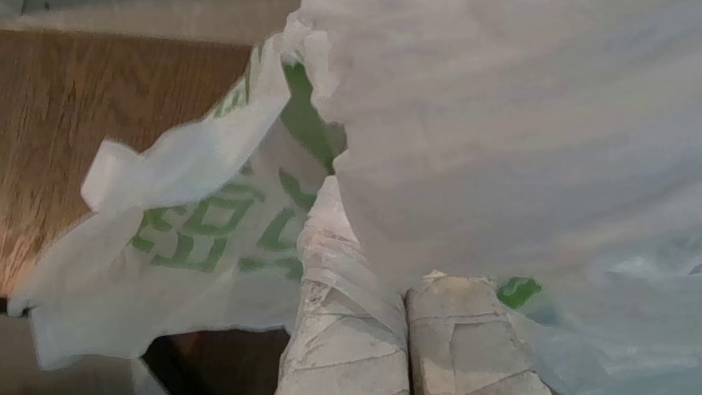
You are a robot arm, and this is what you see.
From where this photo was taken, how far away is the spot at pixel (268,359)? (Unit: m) 0.644 m
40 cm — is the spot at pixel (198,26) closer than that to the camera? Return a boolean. false
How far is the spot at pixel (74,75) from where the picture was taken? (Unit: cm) 72.9 cm
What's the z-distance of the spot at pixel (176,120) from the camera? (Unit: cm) 70.8 cm
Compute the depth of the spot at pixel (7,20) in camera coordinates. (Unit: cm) 75.1 cm
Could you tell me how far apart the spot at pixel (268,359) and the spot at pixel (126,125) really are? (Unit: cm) 37.4 cm
